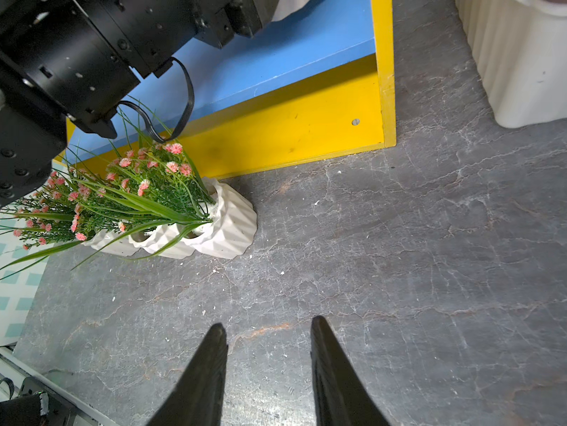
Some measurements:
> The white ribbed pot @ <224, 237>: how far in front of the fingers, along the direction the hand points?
184 millimetres
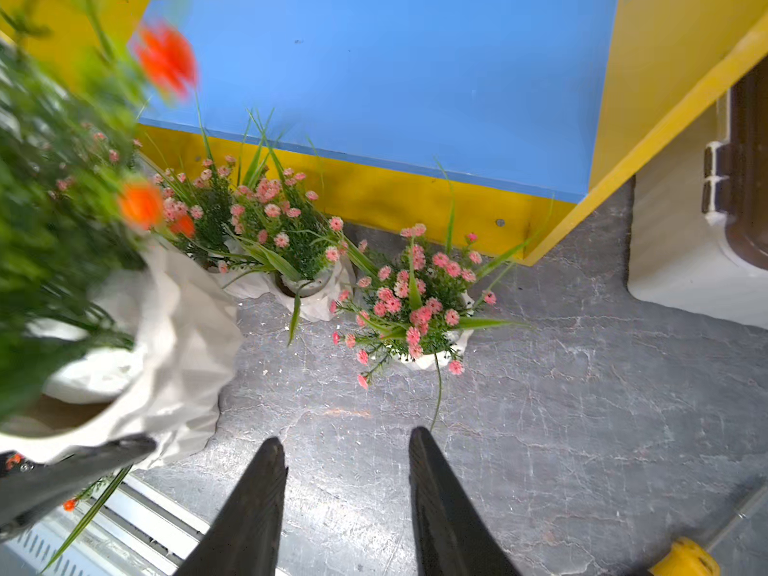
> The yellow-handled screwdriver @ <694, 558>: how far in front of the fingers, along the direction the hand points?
76 millimetres
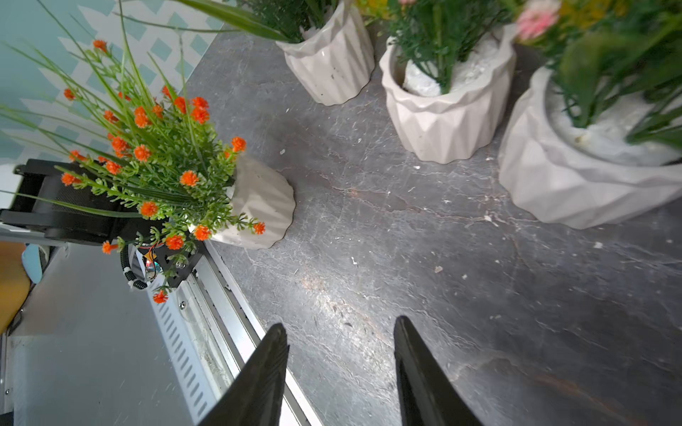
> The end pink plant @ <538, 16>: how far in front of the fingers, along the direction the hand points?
30 millimetres
